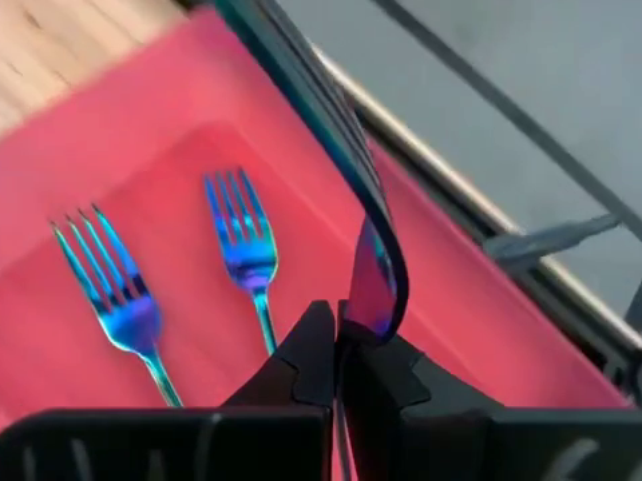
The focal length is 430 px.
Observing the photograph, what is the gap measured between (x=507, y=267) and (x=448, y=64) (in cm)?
133.5

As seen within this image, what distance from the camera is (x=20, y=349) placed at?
17.9 centimetres

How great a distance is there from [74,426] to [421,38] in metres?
1.551

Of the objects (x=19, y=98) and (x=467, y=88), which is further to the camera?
(x=467, y=88)

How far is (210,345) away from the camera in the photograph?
20.1 cm

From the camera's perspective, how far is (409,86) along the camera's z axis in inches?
52.59

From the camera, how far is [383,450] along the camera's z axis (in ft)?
0.222

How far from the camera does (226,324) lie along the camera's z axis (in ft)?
0.674

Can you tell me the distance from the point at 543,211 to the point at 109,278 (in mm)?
1400

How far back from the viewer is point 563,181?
1406 mm

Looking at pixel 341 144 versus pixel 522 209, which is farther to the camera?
pixel 522 209

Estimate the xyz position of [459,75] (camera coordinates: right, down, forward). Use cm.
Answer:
(43.8, -52.5, 139.8)

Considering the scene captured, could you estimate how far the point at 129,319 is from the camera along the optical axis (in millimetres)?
190

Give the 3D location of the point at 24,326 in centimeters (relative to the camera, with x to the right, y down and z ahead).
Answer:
(-13.0, 3.8, 18.2)

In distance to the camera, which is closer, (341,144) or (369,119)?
(341,144)

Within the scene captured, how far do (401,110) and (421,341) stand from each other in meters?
1.179

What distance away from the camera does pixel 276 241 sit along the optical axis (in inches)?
8.78

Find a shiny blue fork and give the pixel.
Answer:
[371, 254]
